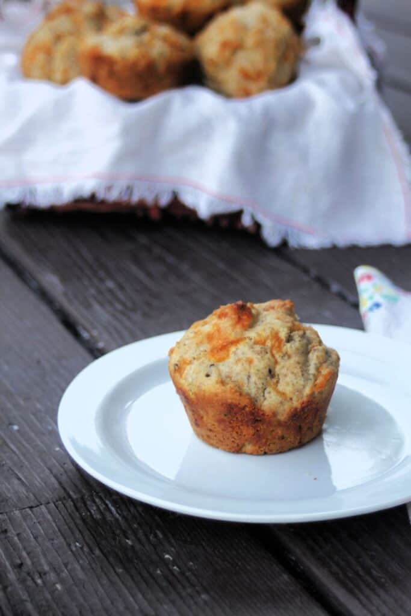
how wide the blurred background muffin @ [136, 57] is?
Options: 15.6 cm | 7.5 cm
7.5 cm
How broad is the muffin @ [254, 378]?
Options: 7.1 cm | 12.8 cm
7.1 cm
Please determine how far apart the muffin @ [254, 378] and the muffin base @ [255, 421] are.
1.9 cm.
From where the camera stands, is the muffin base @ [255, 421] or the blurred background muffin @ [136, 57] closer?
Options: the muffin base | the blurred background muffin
the muffin base
